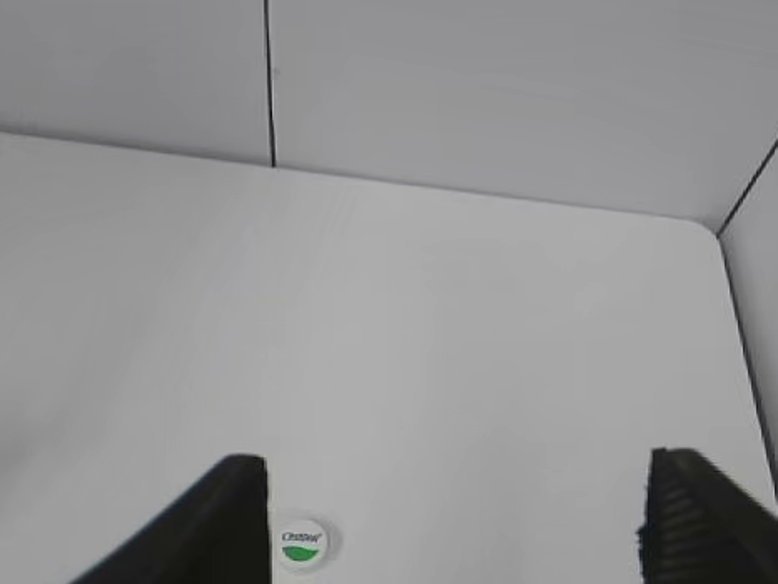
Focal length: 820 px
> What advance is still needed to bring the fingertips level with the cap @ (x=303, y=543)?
About 30.5cm.
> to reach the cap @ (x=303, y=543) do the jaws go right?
No.
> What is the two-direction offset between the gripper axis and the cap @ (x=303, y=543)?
Left 9.2cm, down 24.2cm.
